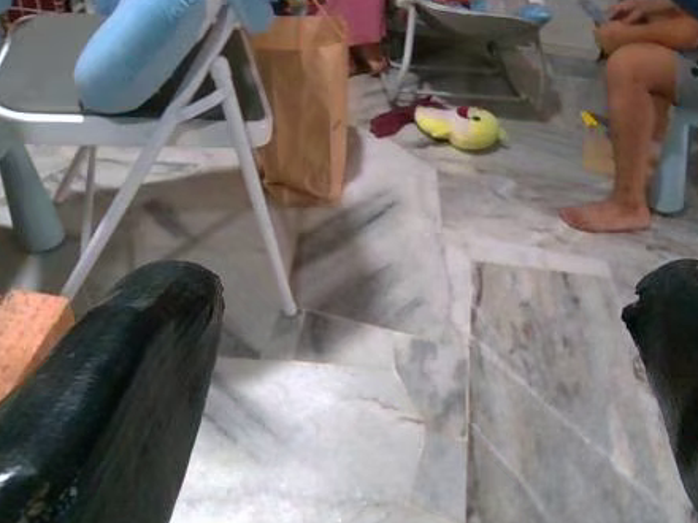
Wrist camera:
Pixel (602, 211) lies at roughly 1.5 m from the camera.
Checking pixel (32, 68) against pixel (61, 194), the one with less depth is pixel (32, 68).
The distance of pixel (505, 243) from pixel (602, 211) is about 0.3 m.
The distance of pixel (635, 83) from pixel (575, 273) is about 0.4 m.
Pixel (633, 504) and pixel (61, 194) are 1.2 m apart.
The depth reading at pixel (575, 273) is 1.3 m.
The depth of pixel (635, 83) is 1.3 m.
